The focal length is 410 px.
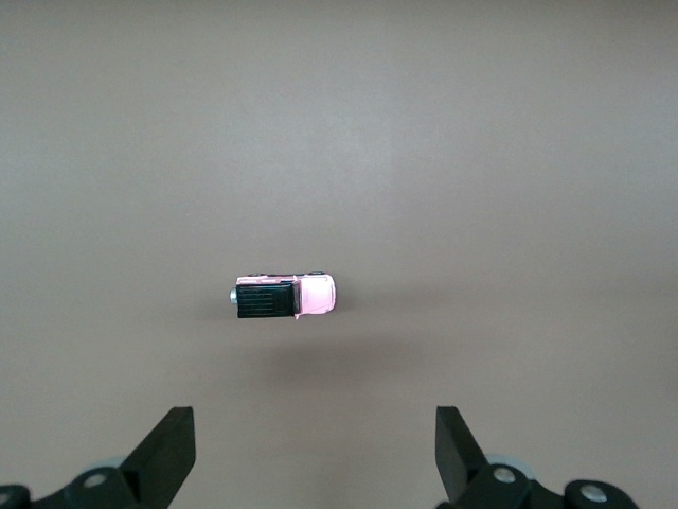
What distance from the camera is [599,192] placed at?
0.548 m

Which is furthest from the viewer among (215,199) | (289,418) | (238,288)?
(289,418)

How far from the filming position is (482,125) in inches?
21.01

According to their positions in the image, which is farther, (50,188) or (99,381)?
(99,381)

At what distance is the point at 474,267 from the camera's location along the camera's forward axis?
1.829ft

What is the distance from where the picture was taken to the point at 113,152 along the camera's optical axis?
52.7 centimetres

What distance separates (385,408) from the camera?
58.0 cm

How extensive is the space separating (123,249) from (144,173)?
0.105 meters

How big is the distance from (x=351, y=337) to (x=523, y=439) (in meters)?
0.295

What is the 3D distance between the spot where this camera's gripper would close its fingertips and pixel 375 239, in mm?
399

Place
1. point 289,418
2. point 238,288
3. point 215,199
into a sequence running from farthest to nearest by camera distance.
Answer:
point 289,418 > point 215,199 > point 238,288

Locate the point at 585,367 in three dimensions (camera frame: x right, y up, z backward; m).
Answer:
(0.345, -0.154, -0.579)

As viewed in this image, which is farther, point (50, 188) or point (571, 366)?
point (571, 366)

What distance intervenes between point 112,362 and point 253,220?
279 millimetres

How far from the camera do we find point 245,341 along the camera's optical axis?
0.563 meters

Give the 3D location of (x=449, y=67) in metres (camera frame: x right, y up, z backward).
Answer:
(0.138, 0.246, -0.523)

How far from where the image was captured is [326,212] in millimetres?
544

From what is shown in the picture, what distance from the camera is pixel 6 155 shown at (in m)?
0.524

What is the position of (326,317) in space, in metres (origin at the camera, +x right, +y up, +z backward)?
(-0.021, -0.080, -0.562)

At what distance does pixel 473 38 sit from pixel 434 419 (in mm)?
514

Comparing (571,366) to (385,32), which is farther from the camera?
(571,366)

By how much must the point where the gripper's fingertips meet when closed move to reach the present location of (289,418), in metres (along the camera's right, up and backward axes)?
(-0.064, -0.162, -0.414)

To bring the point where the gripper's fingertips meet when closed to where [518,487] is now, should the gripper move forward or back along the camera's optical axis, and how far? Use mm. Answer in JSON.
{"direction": "back", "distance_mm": 65}

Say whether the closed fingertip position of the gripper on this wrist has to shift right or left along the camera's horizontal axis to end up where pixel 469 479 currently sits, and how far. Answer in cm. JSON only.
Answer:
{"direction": "right", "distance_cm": 4.5}

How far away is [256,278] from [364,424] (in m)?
0.260

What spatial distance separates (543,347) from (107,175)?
24.99 inches

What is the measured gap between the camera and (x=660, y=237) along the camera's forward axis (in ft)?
1.831
